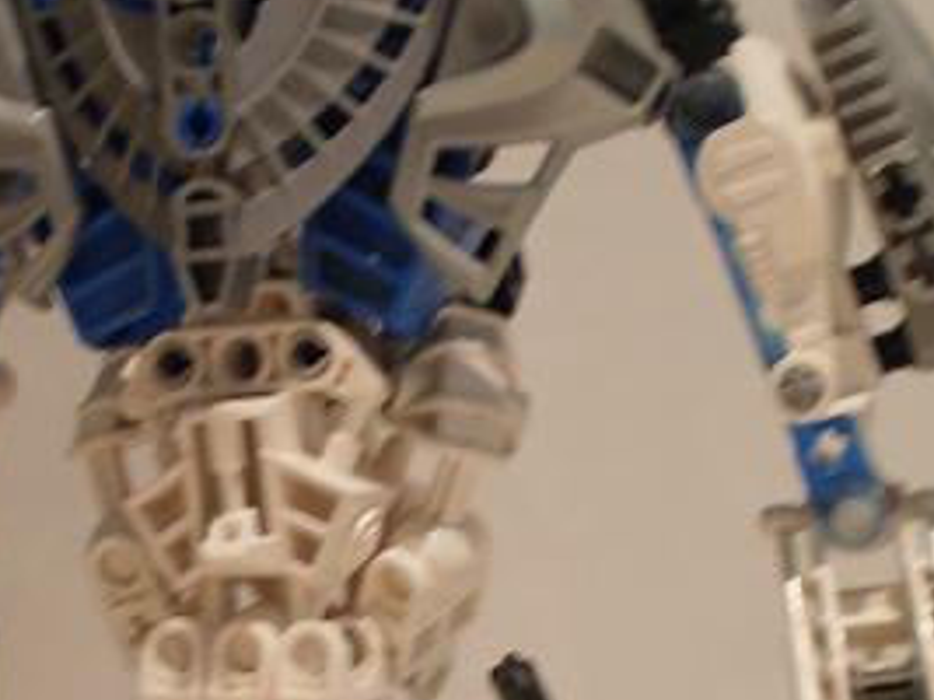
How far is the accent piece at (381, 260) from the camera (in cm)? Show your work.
Edges: (356, 171), (413, 349)
Real size ≈ 1.9 cm
Apparent size = sqrt((413 - 356)^2 + (349 - 171)^2) = 187 px
Focal length ≈ 2370 px
Distance = focal length * real size / apparent size = 2370 * 1.9 / 187 = 24.1 cm
